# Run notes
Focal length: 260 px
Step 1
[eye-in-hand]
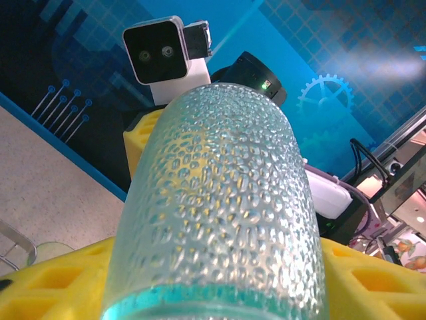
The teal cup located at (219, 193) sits 6.5cm from the camera.
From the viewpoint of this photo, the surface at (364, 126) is 72.8cm away.
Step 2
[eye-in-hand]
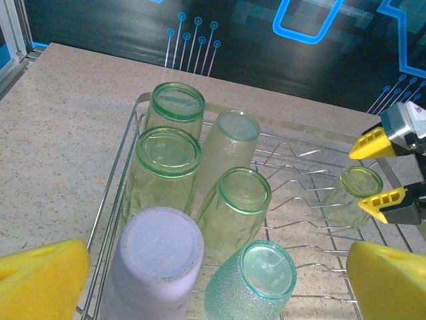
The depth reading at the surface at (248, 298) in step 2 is 21.2cm.
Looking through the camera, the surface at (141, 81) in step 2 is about 57.3cm away.
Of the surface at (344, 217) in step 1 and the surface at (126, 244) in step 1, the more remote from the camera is the surface at (344, 217) in step 1.
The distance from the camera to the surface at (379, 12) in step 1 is 64.2cm.
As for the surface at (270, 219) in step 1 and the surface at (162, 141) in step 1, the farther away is the surface at (162, 141) in step 1.
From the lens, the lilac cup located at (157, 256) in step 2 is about 17.4cm away.
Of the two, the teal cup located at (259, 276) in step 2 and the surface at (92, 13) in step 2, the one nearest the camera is the teal cup located at (259, 276) in step 2.
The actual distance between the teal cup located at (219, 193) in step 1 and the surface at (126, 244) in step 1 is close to 2.7cm.
